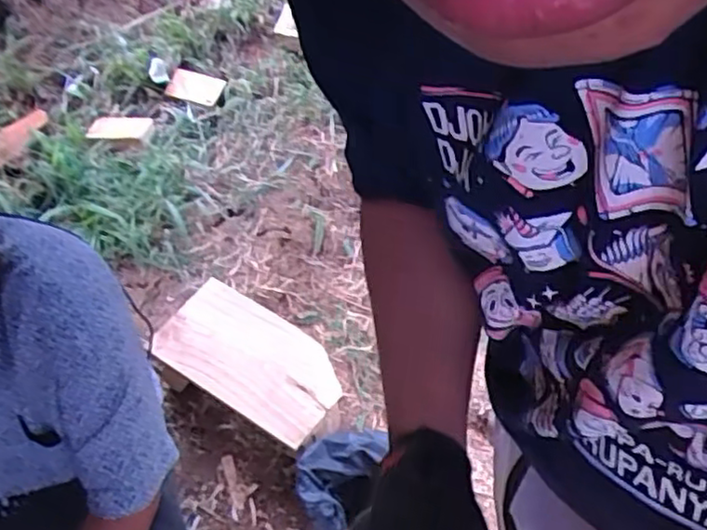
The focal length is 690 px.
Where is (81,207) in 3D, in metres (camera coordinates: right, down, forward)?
(-0.611, -0.128, 1.552)

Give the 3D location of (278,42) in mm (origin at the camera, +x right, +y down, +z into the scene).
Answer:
(-198, -589, 1828)

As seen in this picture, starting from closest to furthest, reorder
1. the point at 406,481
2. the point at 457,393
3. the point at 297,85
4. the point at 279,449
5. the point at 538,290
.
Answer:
the point at 538,290 < the point at 406,481 < the point at 457,393 < the point at 279,449 < the point at 297,85

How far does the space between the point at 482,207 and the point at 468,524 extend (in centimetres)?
18.6

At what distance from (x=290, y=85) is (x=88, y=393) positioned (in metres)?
1.15

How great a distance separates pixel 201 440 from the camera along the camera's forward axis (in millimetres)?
1303

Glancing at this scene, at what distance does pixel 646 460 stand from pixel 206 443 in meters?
1.09

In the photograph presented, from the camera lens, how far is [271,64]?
1.80m

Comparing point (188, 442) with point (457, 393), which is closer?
point (457, 393)

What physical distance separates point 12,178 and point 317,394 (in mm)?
971

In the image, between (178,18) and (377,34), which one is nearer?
(377,34)

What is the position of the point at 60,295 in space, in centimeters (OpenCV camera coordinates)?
(-33.1, 3.4, 78.1)

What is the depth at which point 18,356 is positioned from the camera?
789mm

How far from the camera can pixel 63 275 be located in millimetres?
792

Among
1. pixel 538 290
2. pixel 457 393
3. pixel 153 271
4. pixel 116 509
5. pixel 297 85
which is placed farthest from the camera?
pixel 297 85

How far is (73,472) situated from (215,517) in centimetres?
39.1

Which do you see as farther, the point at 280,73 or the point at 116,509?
the point at 280,73

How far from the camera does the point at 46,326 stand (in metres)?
0.78

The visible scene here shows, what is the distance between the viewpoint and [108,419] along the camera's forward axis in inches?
32.25

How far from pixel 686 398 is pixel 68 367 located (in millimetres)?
706

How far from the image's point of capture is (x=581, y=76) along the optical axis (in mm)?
219

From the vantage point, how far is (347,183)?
1638 mm

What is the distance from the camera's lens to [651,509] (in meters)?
0.34
